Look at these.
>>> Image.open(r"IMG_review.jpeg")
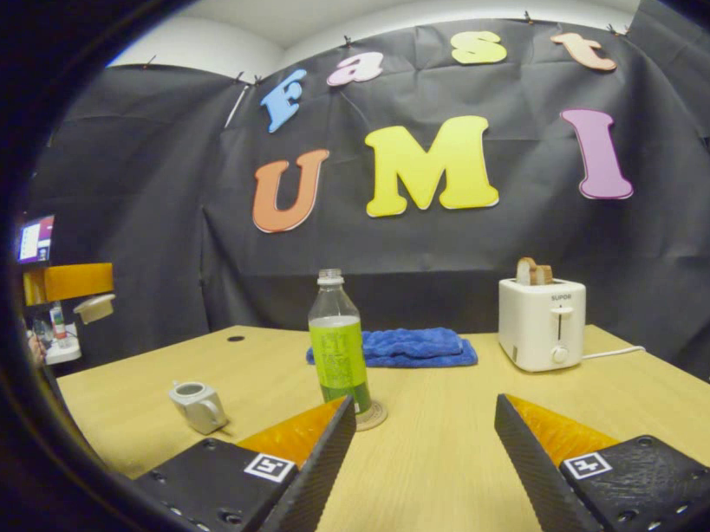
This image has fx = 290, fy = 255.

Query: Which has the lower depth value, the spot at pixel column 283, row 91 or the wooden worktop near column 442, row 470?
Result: the wooden worktop near column 442, row 470
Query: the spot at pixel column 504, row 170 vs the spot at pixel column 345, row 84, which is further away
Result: the spot at pixel column 345, row 84
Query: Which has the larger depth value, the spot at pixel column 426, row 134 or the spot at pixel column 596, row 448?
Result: the spot at pixel column 426, row 134
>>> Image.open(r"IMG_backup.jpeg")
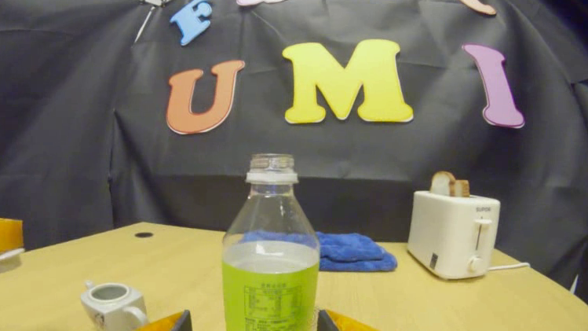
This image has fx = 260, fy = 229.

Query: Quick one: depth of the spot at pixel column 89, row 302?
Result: 0.151 m
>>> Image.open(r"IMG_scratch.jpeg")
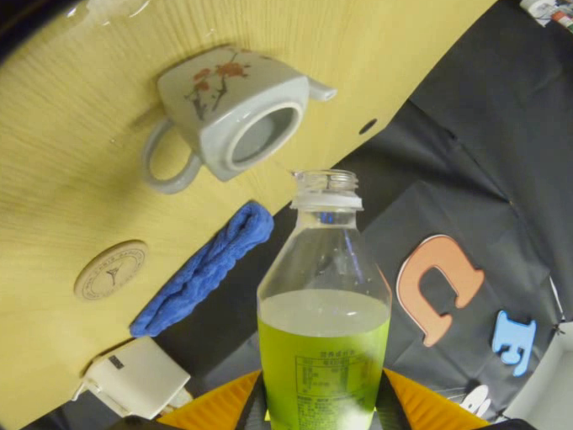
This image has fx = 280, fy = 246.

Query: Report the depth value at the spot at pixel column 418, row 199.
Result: 0.741 m
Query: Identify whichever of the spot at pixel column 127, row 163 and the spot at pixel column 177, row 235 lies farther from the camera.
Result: the spot at pixel column 177, row 235
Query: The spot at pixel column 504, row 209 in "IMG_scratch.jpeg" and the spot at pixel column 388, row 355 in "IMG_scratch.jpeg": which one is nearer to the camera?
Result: the spot at pixel column 388, row 355 in "IMG_scratch.jpeg"
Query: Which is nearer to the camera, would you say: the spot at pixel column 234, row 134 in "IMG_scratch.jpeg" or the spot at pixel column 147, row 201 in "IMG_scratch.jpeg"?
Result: the spot at pixel column 234, row 134 in "IMG_scratch.jpeg"
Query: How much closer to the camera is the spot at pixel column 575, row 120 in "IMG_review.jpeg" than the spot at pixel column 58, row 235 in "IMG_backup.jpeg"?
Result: 0.118 m
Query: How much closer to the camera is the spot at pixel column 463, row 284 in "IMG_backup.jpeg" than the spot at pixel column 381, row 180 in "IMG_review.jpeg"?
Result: 0.435 m
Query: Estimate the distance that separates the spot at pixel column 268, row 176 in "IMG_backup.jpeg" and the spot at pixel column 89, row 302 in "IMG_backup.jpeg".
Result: 0.235 m
